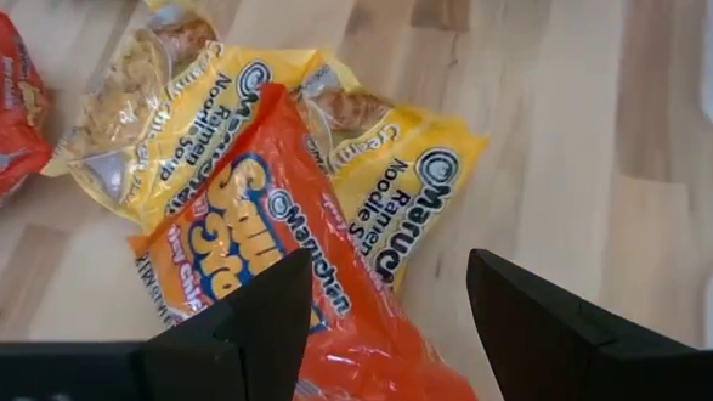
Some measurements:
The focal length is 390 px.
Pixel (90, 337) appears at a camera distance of 235 millimetres.
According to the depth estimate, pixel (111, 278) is 246 millimetres from the camera.
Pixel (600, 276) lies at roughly 207 millimetres from the camera.
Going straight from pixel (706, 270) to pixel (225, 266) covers 240 millimetres.
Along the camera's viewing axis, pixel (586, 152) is 231 millimetres out.
